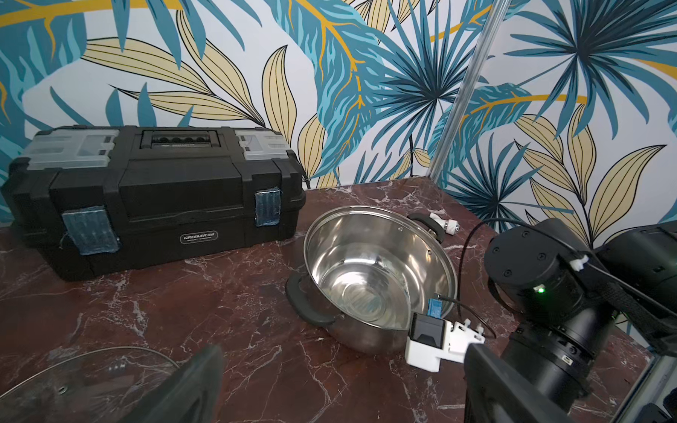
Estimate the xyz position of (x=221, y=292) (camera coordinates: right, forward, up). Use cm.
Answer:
(-20.8, 45.3, -13.5)

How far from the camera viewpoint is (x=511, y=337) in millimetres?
243

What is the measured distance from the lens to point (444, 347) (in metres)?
0.236

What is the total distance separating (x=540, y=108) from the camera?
683mm

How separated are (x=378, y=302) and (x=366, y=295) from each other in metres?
0.025

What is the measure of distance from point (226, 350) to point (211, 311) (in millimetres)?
72

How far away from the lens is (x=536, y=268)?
0.194m

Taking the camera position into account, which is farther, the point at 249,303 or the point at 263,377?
the point at 249,303

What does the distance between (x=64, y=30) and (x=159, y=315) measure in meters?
0.454

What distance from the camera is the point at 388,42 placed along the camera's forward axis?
66.8 cm

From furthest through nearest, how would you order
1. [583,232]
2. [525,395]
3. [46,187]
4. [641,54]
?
[583,232] > [641,54] > [46,187] > [525,395]

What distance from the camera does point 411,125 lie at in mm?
862

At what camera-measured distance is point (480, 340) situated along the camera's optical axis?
0.240 m

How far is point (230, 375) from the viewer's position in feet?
1.176

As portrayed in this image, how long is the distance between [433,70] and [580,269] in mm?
755

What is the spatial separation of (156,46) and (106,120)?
16.6 centimetres

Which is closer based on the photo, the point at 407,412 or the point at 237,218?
the point at 407,412

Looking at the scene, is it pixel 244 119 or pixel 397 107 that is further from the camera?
pixel 397 107

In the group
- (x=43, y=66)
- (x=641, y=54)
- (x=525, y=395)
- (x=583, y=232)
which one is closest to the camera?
(x=525, y=395)

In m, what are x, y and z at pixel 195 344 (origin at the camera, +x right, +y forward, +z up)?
(-0.212, 0.380, -0.186)

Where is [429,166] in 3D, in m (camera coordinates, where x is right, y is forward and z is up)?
(0.370, 1.016, 0.169)

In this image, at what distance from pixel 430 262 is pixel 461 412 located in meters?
0.218

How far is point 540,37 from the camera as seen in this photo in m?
0.662
